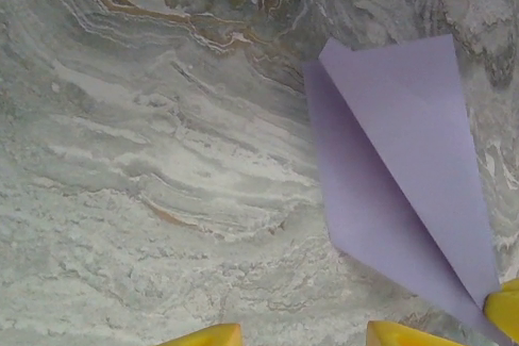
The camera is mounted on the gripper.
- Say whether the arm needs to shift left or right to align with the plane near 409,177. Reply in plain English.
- To center on the plane near 409,177, the arm must translate right.
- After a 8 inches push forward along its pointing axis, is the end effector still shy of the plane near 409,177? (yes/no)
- No
